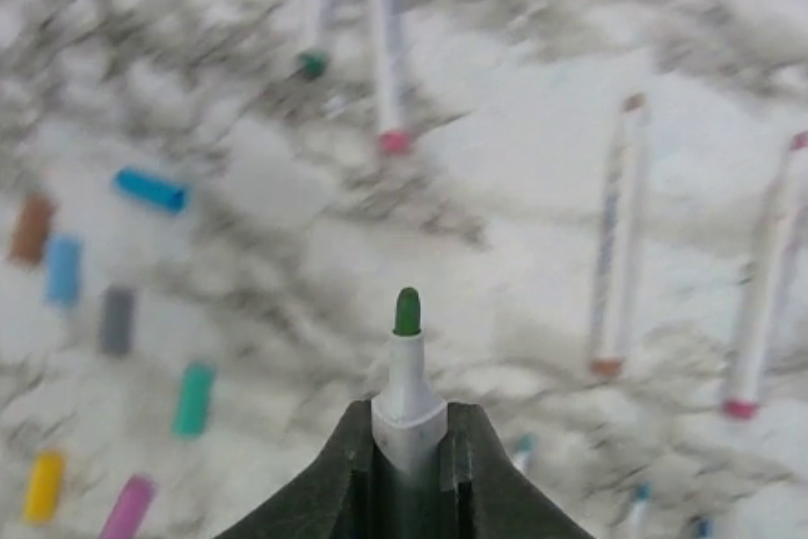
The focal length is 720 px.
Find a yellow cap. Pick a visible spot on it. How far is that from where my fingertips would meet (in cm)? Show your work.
Where the fingertips would meet: pixel (418, 415), depth ≈ 14.9 cm
Yellow cap: pixel (44, 483), depth ≈ 32.5 cm
Forward = object depth - fingertip depth = 32.5 - 14.9 = 17.6 cm
Right of the fingertips ≈ -17.9 cm
Down from the fingertips ≈ 5.3 cm
Distance = sqrt(forward^2 + right^2 + down^2) = sqrt(17.6^2 + (-17.9)^2 + 5.3^2) = 25.7 cm
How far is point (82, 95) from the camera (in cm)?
32.8
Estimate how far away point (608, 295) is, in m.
0.289
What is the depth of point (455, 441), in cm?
11.8
